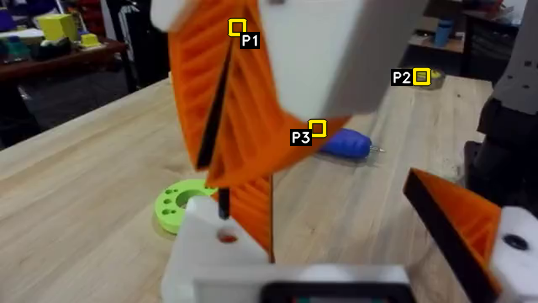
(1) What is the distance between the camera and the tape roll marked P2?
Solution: Roughly 0.760 m.
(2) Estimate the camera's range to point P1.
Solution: Roughly 0.110 m.
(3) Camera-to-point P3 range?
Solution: Roughly 0.093 m.
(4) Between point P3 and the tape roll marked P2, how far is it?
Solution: Roughly 0.785 m.
